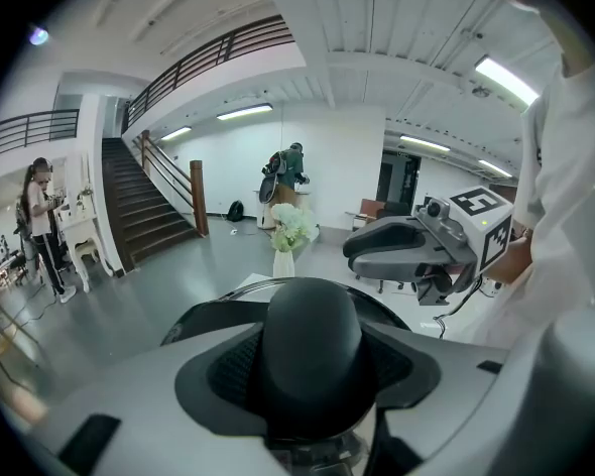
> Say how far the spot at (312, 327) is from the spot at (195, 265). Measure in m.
Approximately 2.09 metres.
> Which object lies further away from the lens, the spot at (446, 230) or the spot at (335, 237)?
It's the spot at (335, 237).
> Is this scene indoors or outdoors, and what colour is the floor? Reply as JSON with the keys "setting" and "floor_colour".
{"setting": "indoors", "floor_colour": "grey"}
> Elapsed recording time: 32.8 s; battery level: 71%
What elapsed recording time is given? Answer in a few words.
32.8 s
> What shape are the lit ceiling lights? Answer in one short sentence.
They are long, narrow rectangles.
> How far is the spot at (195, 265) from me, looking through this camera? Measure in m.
Around 1.71 metres.
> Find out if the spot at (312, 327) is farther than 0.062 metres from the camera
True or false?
true
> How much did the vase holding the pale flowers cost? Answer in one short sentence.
The photo can't tell us what the vase cost.
